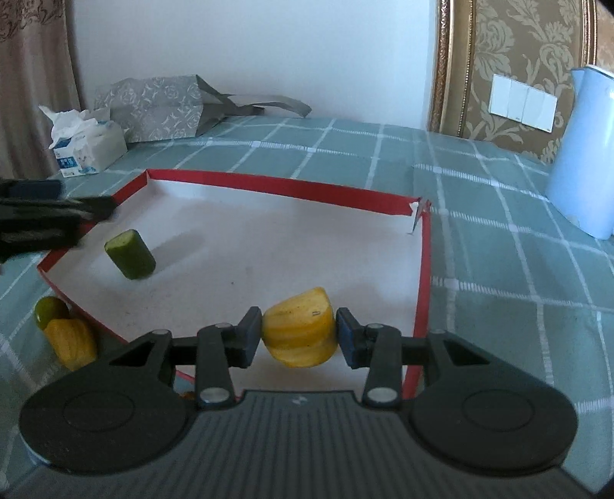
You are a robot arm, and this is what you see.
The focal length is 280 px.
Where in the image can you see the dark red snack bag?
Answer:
I can't answer that: there isn't a dark red snack bag in the photo.
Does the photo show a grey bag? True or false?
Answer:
true
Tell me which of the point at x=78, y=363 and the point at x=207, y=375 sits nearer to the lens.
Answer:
I'd say the point at x=207, y=375.
